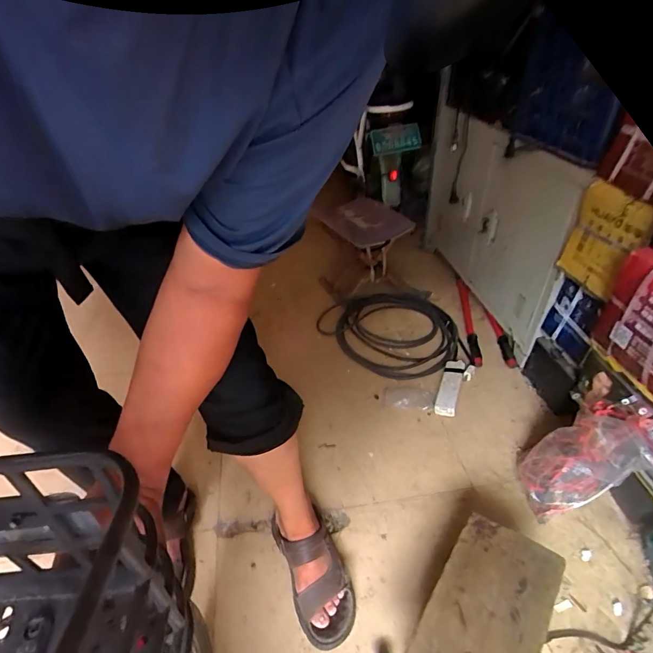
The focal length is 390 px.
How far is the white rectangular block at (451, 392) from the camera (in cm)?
110.9
